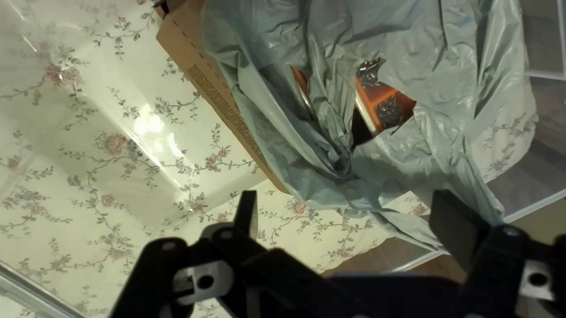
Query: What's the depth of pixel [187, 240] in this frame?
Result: ~61.9cm
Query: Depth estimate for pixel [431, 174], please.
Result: ~31.6cm
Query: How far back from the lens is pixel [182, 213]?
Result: ~58.7cm
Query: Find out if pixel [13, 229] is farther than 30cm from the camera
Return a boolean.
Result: true
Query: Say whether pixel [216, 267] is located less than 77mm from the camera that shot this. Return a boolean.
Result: false
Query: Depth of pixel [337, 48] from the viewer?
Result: ~26.0cm
